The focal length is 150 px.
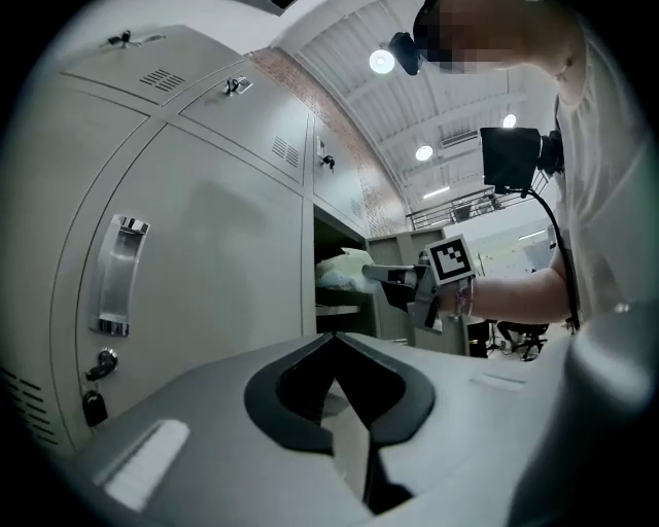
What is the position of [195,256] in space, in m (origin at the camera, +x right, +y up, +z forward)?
(-0.141, 0.005, 0.132)

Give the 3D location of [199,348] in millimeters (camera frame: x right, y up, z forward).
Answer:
(-127, -84, 112)

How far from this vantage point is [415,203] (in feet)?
18.041

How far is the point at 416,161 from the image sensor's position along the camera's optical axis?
447.3 centimetres

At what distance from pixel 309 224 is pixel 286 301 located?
0.153 meters

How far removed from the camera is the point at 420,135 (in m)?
3.616

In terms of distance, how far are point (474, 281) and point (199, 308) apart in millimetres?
341

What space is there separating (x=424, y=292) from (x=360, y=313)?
0.280 m

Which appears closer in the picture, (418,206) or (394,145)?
(394,145)

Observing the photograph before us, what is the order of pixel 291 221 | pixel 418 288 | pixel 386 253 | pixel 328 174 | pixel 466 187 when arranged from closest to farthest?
pixel 418 288, pixel 291 221, pixel 328 174, pixel 386 253, pixel 466 187

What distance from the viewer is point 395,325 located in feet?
1.341

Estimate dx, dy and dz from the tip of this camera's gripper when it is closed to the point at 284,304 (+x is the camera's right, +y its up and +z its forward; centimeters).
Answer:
(-7.2, -0.6, 9.8)

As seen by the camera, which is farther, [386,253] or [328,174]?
[386,253]

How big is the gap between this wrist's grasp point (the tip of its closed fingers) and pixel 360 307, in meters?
0.385

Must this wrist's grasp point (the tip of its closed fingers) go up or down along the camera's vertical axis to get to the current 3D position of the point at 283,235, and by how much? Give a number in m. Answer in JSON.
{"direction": "up", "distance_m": 0.096}

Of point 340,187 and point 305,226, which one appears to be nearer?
point 305,226

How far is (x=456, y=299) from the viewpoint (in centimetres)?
19.0

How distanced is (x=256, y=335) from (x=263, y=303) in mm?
40

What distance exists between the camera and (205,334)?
12.1cm

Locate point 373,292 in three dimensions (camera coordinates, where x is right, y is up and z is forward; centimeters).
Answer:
(8.8, -6.3, 30.8)

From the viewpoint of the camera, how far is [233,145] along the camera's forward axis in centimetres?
19.0

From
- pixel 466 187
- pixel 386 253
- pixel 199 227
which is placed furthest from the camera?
pixel 466 187

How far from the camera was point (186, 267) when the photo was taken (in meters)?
0.123

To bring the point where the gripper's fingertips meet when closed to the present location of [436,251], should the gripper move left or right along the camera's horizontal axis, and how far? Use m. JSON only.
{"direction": "right", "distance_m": 0.148}

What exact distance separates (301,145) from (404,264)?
1.445 feet

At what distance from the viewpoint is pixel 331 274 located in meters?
0.324

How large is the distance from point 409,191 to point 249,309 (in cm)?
678.0
